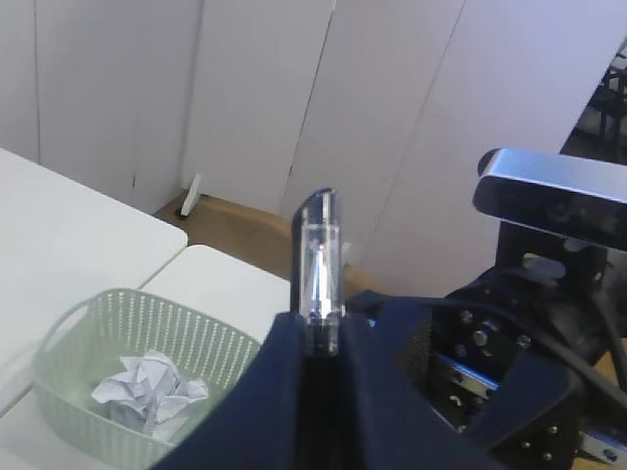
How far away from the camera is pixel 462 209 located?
5.755ft

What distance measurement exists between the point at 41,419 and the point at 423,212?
1.467 meters

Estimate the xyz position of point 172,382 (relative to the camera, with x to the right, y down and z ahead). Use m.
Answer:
(-0.142, 0.148, 0.545)

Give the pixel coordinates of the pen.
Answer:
(319,264)

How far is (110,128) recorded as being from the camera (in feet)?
5.229

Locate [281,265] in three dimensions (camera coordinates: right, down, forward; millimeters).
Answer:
(-126, 119, 2062)

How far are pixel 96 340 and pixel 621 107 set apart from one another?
5.026m

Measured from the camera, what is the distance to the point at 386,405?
8.1 cm

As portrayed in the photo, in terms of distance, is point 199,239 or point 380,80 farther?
point 199,239

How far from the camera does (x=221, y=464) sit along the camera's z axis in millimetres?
67

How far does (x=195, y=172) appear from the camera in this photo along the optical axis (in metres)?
2.177

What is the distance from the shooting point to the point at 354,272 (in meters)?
2.108

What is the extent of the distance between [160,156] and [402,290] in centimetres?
103.0

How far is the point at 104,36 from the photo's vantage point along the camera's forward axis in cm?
139.4

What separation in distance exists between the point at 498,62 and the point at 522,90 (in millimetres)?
105

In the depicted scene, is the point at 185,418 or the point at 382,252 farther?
the point at 382,252

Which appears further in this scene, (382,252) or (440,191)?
(382,252)

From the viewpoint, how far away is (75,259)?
753mm
